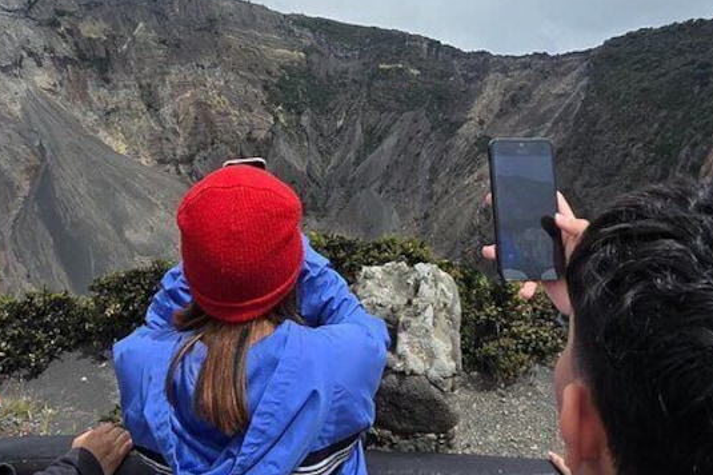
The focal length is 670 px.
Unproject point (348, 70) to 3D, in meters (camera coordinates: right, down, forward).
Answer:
(-1.03, -18.21, 74.86)

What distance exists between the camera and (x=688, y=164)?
37.6 meters

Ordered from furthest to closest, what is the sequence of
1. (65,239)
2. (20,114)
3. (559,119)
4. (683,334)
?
(559,119), (20,114), (65,239), (683,334)

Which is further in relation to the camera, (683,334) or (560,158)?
(560,158)

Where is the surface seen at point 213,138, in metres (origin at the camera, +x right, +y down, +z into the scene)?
(-10.85, -7.54, 50.65)

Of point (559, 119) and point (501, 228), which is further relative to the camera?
point (559, 119)

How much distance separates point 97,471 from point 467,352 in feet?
19.7

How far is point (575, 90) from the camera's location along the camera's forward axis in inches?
2189

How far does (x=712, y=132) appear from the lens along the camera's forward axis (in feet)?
125

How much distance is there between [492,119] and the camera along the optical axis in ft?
201

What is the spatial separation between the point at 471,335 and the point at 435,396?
3.42m

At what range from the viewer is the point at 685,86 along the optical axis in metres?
44.9

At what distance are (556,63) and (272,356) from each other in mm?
64848

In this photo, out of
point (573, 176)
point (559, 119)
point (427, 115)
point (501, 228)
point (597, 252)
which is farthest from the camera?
point (427, 115)

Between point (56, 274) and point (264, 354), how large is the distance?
2525 cm

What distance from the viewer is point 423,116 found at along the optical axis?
213ft

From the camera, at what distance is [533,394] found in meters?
7.16

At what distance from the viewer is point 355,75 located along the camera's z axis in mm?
74032

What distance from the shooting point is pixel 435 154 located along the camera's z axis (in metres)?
59.7

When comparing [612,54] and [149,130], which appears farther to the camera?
[612,54]

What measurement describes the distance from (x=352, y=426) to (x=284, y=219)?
1.67 ft

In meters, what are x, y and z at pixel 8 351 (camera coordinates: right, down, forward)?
(-4.02, 1.32, 7.36)

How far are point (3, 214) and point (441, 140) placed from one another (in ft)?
135
